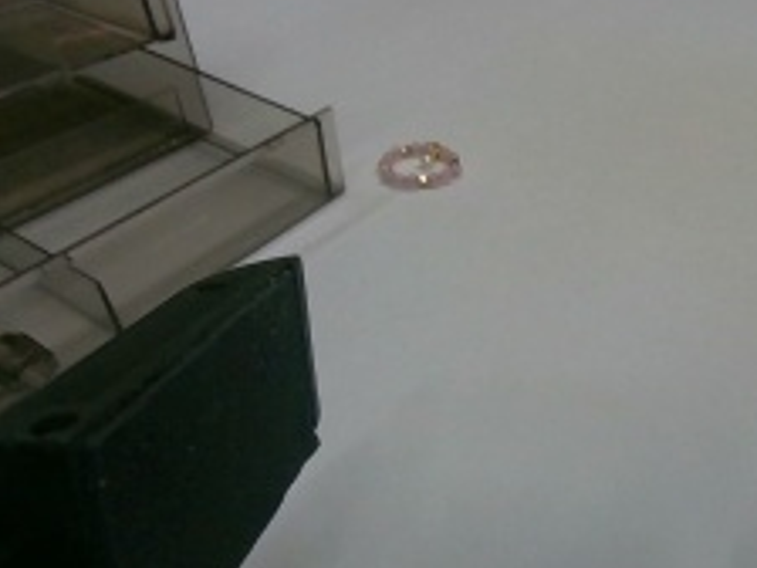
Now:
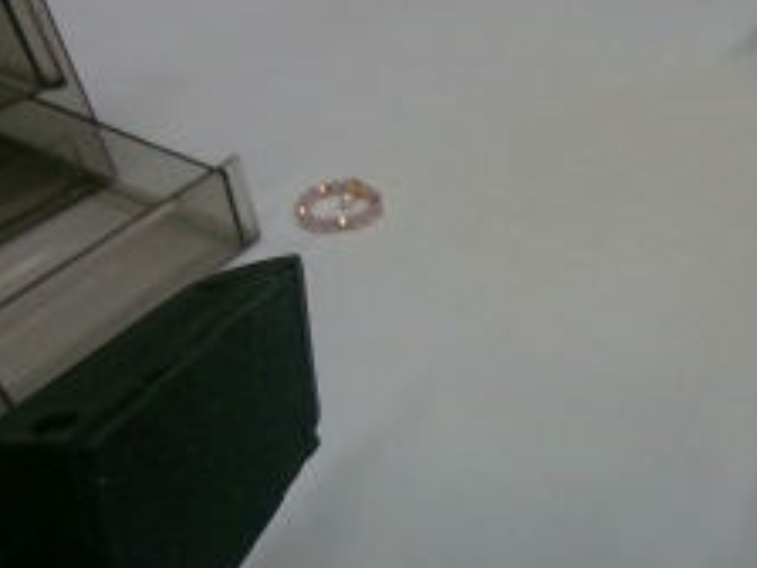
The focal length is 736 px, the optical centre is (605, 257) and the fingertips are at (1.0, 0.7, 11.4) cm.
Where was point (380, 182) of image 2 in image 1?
[459, 146]
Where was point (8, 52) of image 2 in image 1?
[126, 3]
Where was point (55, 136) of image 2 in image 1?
[160, 87]
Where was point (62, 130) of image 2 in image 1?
[167, 80]
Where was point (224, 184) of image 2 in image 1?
[317, 133]
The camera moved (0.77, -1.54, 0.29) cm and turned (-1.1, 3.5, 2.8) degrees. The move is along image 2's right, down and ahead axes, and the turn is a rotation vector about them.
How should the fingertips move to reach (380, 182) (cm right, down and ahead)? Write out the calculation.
Same point in image 1: (459, 146)
Lens distortion: small
Without the rotation = (459, 146) rotated by (1.1, -3.5, -2.8) degrees = (405, 138)
Shift in y = 138 - 182 = -44 px
Pixels from centre = 138 - 257 = -119 px
Depth = (focal length * move down - pixels from centre * move ahead) / shift = (736 * (-1.54) - (-119) * 0.29) / (-44) = (-1133.44 - (-34.51)) / (-44) = -1098.93 / (-44) = 25.0 cm
Right of the camera = (x - centre x) * depth / focal length = (380 - 605) * 25.0 / 736 = -7.6 cm
Down from the camera = (y - centre y) * depth / focal length = (182 - 257) * 25.0 / 736 = -2.5 cm
From the fingertips = (right, down, depth) - fingertips = (-7.6, -2.5, 25.0) - (1.0, 0.7, 11.4) = (-8.6, -3.2, 13.6) cm
Between the fingers? no
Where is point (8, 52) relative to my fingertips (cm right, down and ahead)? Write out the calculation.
Same point in image 1: (126, 3)
Lens distortion: small
Without the rotation = (126, 3) rotated by (1.1, -3.5, -2.8) degrees = (43, 2)
Shift in y = 2 - 52 = -50 px
Pixels from centre = 2 - 257 = -255 px
Depth = (focal length * move down - pixels from centre * move ahead) / shift = (736 * (-1.54) - (-255) * 0.29) / (-50) = (-1133.44 - (-73.95)) / (-50) = -1059.49 / (-50) = 21.2 cm
Right of the camera: about -17.4 cm
Down from the camera: about -6.0 cm
From the fingertips = (right, down, depth) - fingertips = (-17.4, -6.0, 21.2) - (1.0, 0.7, 11.4) = (-18.4, -6.7, 9.8) cm
Between the fingers? no
